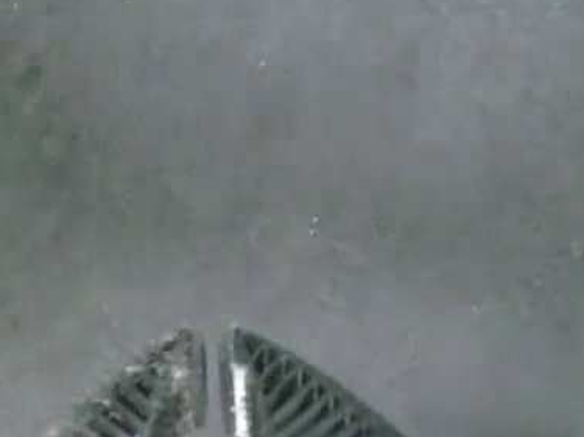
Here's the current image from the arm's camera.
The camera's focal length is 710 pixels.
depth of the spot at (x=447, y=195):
183 mm
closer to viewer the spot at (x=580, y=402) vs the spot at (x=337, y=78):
the spot at (x=337, y=78)
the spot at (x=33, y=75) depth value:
161 mm
